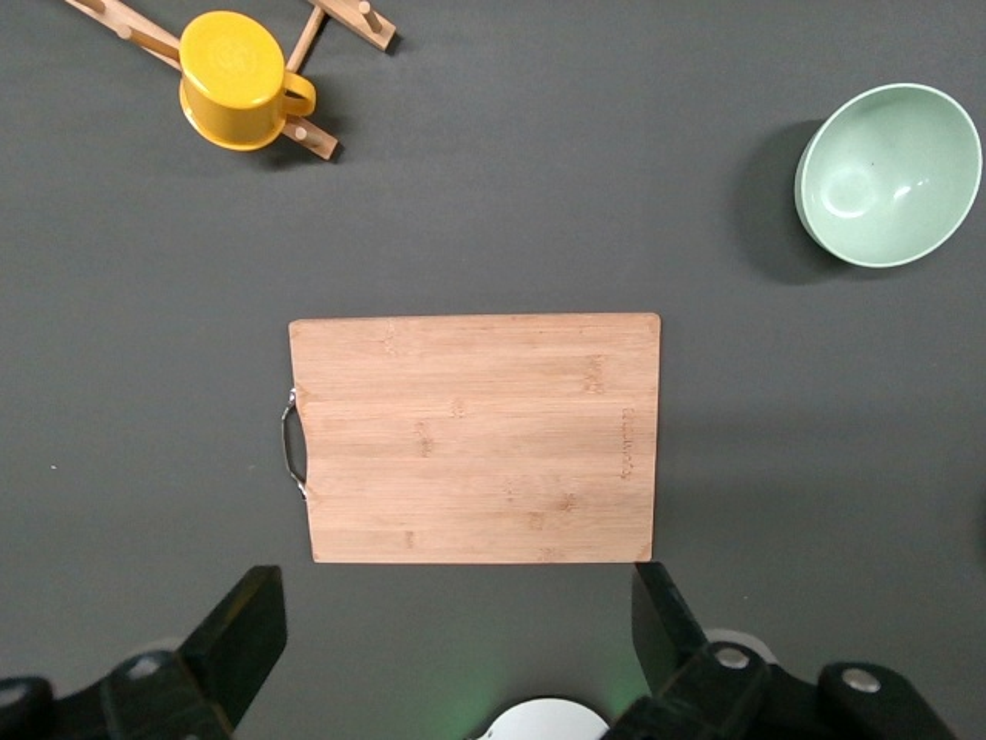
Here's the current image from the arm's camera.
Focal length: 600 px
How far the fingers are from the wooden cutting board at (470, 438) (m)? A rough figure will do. 0.39
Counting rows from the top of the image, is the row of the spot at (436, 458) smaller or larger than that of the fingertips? smaller
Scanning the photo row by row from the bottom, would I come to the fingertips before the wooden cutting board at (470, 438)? yes
